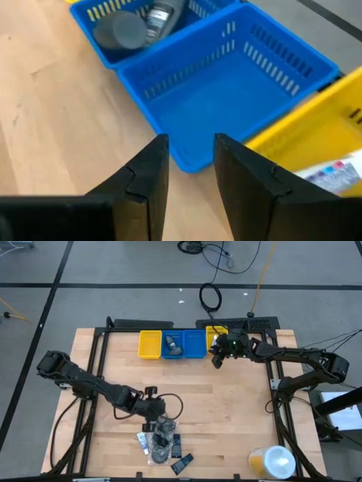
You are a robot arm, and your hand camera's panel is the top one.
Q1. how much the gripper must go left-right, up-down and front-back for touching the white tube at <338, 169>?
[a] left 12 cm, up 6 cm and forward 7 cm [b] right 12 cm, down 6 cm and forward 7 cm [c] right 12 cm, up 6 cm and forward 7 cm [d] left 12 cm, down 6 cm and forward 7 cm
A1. b

